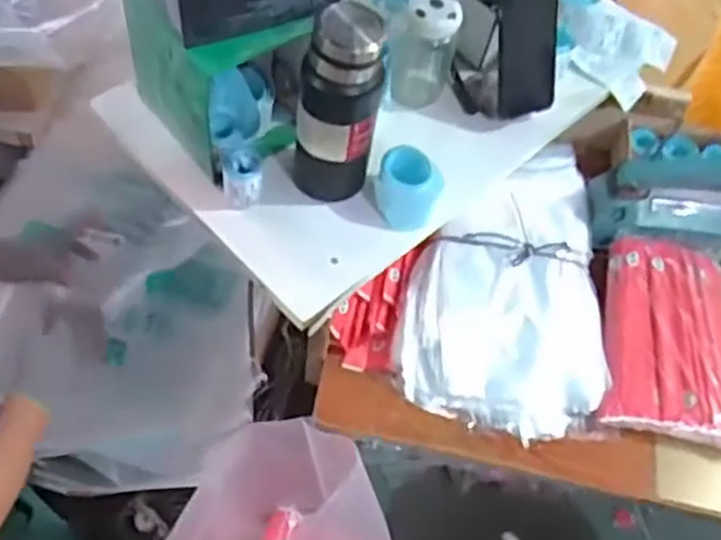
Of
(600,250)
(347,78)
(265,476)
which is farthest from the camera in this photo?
(600,250)

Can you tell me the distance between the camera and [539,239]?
92.1 centimetres

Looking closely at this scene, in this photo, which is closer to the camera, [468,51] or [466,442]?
[466,442]

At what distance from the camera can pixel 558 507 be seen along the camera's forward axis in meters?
1.282

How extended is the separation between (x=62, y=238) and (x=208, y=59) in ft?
1.397

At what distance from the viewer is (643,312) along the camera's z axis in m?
0.901

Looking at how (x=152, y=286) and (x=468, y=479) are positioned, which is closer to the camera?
(x=152, y=286)

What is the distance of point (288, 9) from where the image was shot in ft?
2.389

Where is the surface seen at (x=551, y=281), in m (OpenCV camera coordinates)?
(0.224, 0.013, 0.894)

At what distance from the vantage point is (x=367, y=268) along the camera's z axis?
2.592 ft

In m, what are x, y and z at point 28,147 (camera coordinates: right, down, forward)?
(-0.531, -0.198, 1.156)

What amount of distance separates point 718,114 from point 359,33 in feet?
2.086

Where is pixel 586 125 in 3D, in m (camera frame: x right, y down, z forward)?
(0.305, -0.197, 1.034)

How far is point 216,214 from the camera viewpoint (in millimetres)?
797

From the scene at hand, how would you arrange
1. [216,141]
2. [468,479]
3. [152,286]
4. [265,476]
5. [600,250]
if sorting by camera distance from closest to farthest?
1. [216,141]
2. [265,476]
3. [600,250]
4. [152,286]
5. [468,479]

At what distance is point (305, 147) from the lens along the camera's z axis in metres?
0.765

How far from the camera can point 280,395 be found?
1236mm

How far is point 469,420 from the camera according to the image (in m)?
0.844

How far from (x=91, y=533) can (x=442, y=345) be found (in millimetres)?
497

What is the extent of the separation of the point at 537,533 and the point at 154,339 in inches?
28.35

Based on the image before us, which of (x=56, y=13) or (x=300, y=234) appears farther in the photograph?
(x=56, y=13)

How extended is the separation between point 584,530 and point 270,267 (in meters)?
0.813

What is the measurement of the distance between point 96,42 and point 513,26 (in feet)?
2.262
